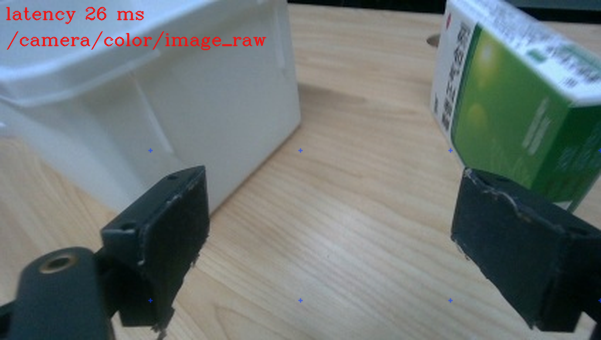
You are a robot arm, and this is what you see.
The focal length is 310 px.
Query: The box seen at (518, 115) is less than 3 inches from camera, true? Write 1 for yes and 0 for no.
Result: 0
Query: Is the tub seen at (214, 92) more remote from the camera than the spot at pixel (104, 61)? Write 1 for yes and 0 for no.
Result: 1
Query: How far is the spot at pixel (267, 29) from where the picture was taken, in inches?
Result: Roughly 7.8 inches
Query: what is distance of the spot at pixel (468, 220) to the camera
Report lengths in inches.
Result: Roughly 3.4 inches
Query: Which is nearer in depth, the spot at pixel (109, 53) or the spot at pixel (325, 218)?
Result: The spot at pixel (109, 53)
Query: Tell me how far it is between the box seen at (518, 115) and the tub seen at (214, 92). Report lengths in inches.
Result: Roughly 6.2 inches
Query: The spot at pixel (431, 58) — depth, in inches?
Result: Roughly 13.7 inches
